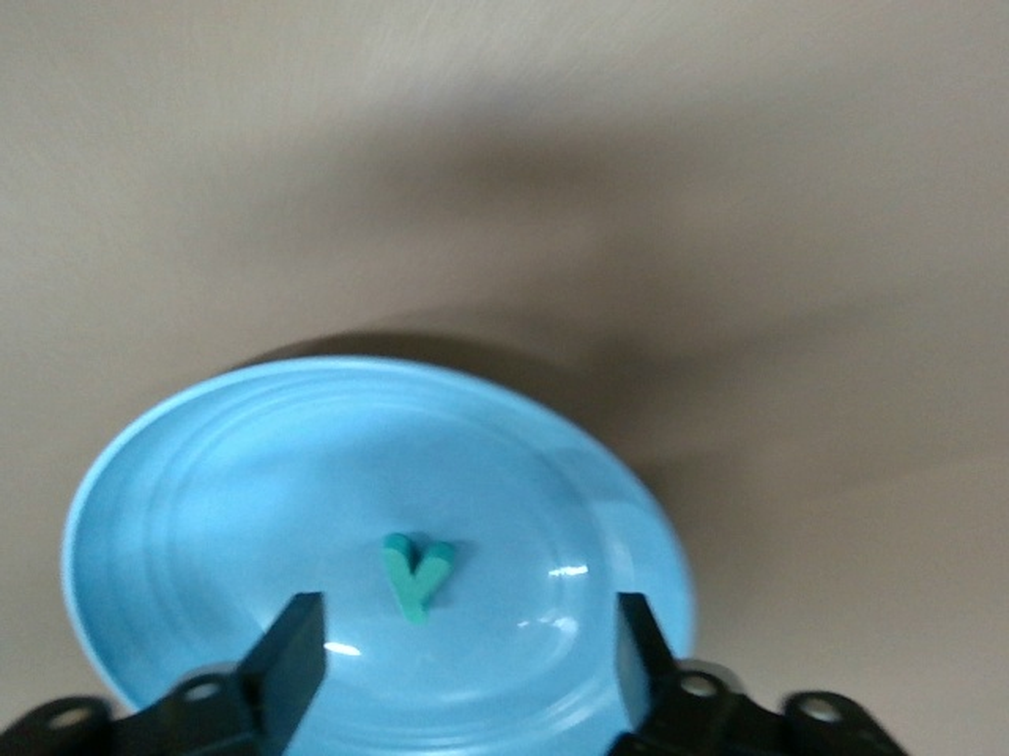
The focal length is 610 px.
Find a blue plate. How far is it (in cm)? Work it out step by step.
Position in the image: (257, 489)
Endpoints: (63, 556), (683, 556)
Size in the image = 683 - 63 = 620 px
True size ≈ 18.7 cm
Distance from the camera = focal length · true size / size in the image = 610 · 18.7 / 620 = 18.4 cm
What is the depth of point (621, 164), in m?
0.16
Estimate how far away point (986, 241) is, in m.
0.17
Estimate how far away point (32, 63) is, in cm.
15.5
